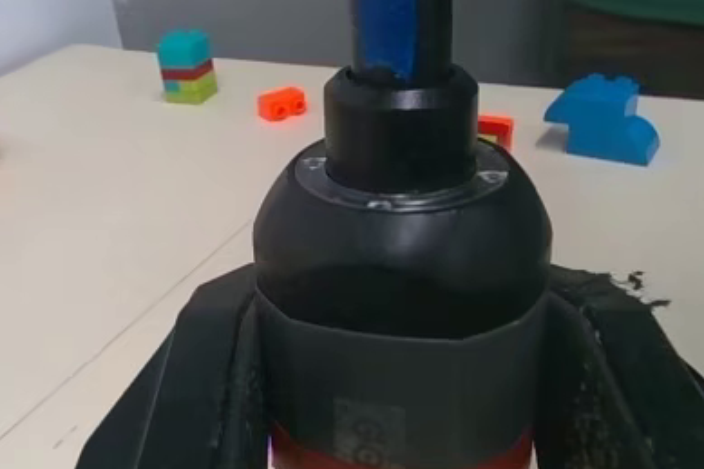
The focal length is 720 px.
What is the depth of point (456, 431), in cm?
7.6
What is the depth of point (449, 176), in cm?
7.4
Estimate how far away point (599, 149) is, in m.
0.431
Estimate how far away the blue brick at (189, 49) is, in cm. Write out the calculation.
Physical span: about 4.0 cm
Endpoints: (158, 49), (209, 49)
Span in pixels = 209 - 158 = 51 px
Distance from the camera = focal length * physical span / span in pixels = 720 * 4.0 / 51 = 56.5 cm
